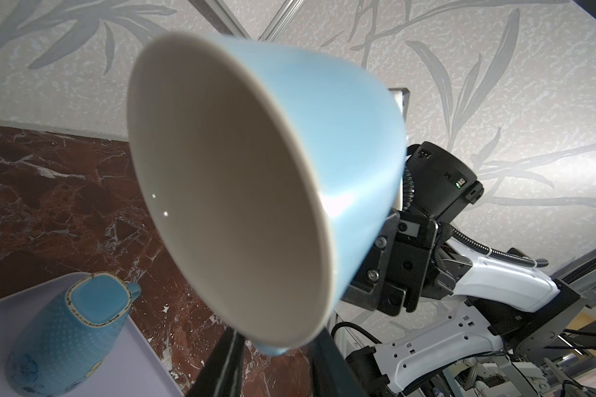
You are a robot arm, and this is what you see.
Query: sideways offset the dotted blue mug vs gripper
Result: Left 18.2 cm
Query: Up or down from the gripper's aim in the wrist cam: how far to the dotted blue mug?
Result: Down 9.9 cm
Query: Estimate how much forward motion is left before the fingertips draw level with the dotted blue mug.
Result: 6.8 cm
